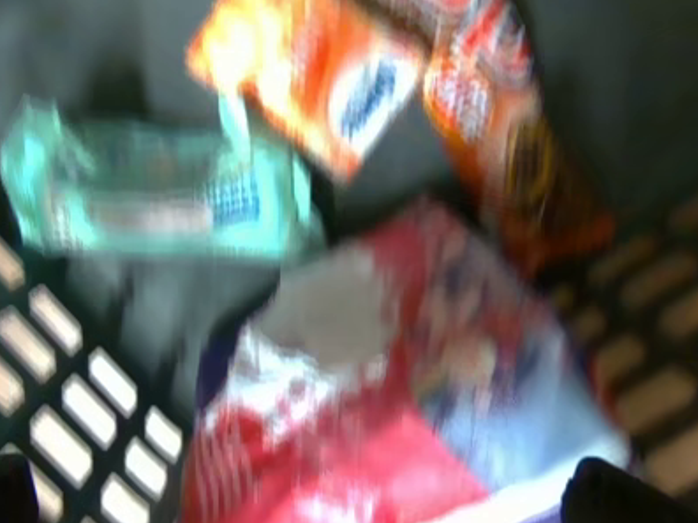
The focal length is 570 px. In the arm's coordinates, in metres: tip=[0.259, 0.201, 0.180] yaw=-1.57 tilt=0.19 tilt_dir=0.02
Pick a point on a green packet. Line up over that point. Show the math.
Green packet: pixel (127, 187)
Going straight down, the gripper lands at: (293, 268)
Gap right in the image ≈ -0.061 m
Gap up in the image ≈ 0.037 m
Image right, in the arm's axes = (cos(yaw), sin(yaw)) = (cos(-1.57), sin(-1.57)) = (0.001, -1.000)
Image up, in the arm's axes = (-sin(yaw), cos(yaw)) = (1.000, 0.001)
Move = gap right * image right + gap up * image up = -0.061 * (0.001, -1.000) + 0.037 * (1.000, 0.001) = (0.037, 0.061) m
Goal = tip + move = (0.259, 0.201) + (0.037, 0.061) = (0.296, 0.262) m
Length of the move = sqrt(0.037^2 + 0.061^2) = 0.071 m
Lined up before moving (within 0.02 m)? 0.071 >= 0.02, so no
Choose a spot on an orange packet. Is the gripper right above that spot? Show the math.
Orange packet: pixel (288, 48)
Going straight down, the gripper lands at: (293, 268)
Gap right in the image ≈ -0.004 m
Gap up in the image ≈ 0.087 m
Image right, in the arm's axes = (cos(yaw), sin(yaw)) = (cos(-1.57), sin(-1.57)) = (0.001, -1.000)
Image up, in the arm's axes = (-sin(yaw), cos(yaw)) = (1.000, 0.001)
Move = gap right * image right + gap up * image up = -0.004 * (0.001, -1.000) + 0.087 * (1.000, 0.001) = (0.087, 0.004) m
Goal = tip + move = (0.259, 0.201) + (0.087, 0.004) = (0.346, 0.205) m
Length of the move = sqrt(0.087^2 + 0.004^2) = 0.087 m
Lined up (within 0.02 m)? 0.087 >= 0.02, so no
